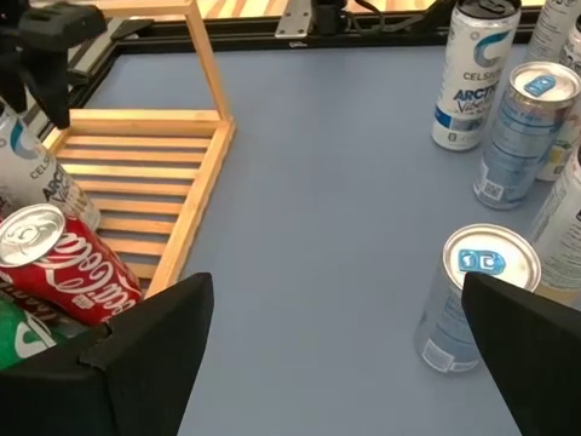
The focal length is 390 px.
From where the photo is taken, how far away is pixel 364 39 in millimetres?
591

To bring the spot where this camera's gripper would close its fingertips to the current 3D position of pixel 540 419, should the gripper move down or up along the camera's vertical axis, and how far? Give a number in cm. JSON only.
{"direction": "down", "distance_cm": 2.0}

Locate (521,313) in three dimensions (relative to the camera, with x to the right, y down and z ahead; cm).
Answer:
(4.8, 2.0, 8.0)

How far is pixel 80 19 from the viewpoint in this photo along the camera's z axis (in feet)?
0.997

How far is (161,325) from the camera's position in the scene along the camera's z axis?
7.7cm

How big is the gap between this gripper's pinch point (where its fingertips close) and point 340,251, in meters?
0.280

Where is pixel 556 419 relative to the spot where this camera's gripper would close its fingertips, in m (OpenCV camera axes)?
(0.036, 0.018, -0.038)

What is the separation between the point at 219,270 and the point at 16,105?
9.68 inches

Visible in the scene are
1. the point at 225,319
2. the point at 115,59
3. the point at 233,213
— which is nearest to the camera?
the point at 225,319

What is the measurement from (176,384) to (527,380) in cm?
7.4

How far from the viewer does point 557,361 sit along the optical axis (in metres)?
0.070

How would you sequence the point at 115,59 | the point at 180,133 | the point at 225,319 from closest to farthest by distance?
1. the point at 225,319
2. the point at 180,133
3. the point at 115,59

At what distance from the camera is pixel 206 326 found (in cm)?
10.2

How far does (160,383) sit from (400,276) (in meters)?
0.312

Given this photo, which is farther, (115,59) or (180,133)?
(115,59)

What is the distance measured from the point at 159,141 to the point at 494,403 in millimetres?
466

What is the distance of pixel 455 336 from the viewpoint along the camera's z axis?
24.7cm

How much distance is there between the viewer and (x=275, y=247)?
0.400 meters

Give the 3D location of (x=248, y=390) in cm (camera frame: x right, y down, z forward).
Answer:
(-3.4, 14.0, 31.8)

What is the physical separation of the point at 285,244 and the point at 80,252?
18.5 cm

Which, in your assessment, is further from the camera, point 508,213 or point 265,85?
point 265,85

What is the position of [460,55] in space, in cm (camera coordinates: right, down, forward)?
(15.8, -15.2, 35.9)

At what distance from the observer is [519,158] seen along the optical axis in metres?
0.337

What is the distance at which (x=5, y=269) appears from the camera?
0.878ft

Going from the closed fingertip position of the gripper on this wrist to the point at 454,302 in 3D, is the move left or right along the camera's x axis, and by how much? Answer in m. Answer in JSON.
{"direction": "right", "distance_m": 0.081}

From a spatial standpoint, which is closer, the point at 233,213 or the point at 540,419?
the point at 540,419

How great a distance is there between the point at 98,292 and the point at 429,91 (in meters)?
0.451
